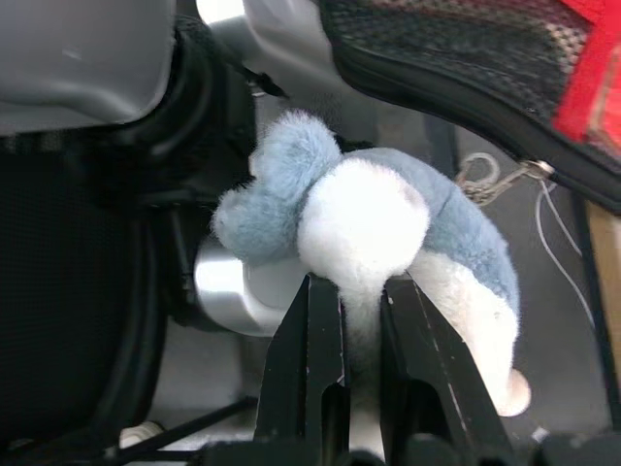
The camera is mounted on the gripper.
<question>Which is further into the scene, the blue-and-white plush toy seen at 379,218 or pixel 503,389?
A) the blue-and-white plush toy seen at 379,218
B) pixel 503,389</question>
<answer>B</answer>
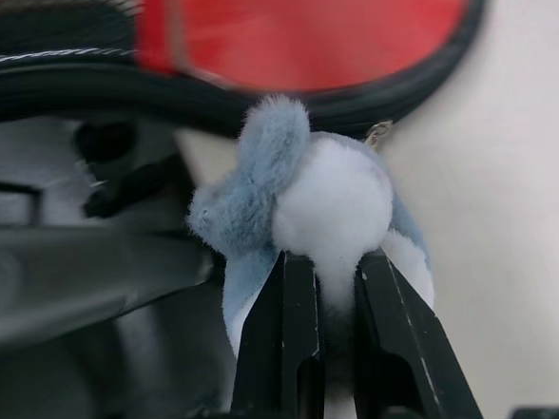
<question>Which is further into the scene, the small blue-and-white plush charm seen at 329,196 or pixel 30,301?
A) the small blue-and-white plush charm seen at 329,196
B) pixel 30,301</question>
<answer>B</answer>
